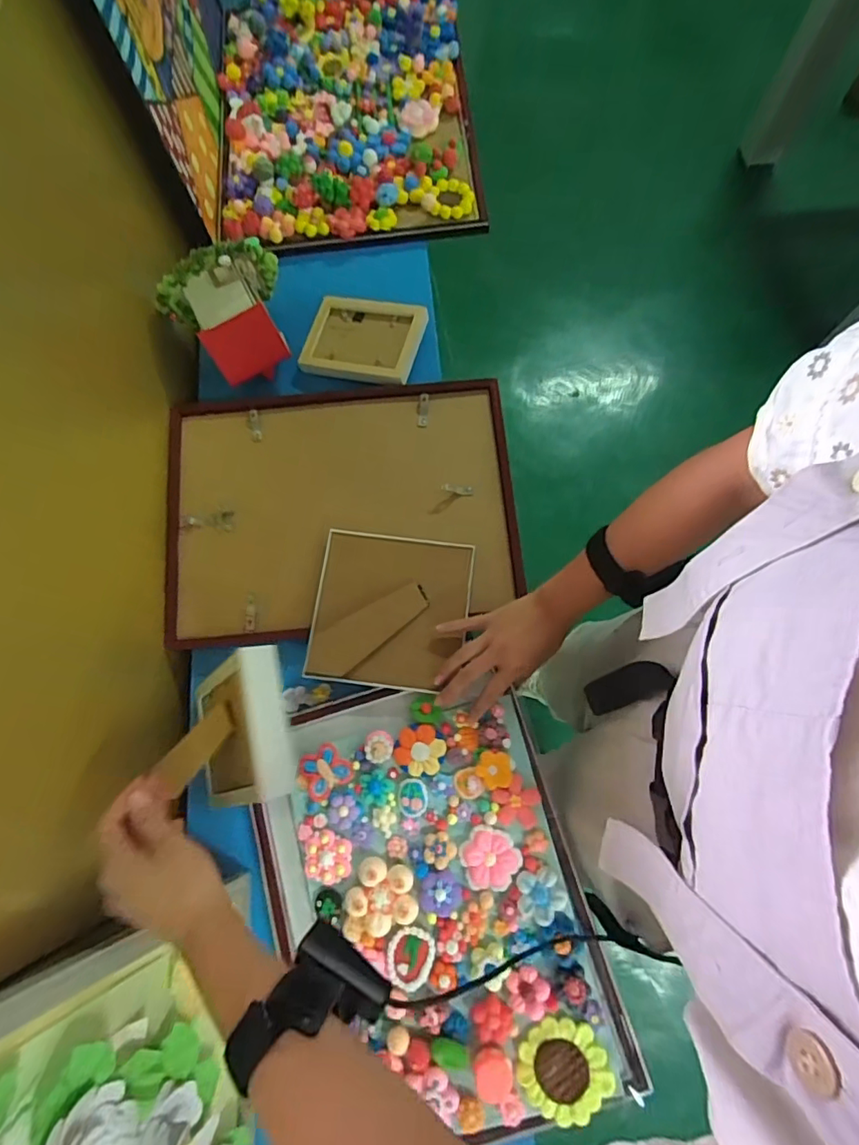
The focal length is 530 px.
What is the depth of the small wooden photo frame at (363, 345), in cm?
71.5
